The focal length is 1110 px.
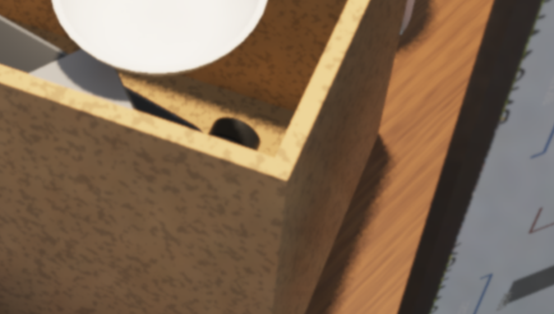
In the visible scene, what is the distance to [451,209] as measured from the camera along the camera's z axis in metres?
0.368

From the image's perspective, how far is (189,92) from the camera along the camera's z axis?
68.3 cm

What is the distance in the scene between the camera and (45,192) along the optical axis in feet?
1.502

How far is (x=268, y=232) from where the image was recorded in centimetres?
41.8

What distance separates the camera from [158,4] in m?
0.538

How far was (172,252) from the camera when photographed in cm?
45.7

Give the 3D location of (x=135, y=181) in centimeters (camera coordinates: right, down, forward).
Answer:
(-5.4, 1.0, 42.5)

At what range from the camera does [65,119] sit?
1.339 feet

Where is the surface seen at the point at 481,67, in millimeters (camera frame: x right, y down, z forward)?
(57, -25, 315)

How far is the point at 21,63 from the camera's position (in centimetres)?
56.8

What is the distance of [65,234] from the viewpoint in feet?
1.578
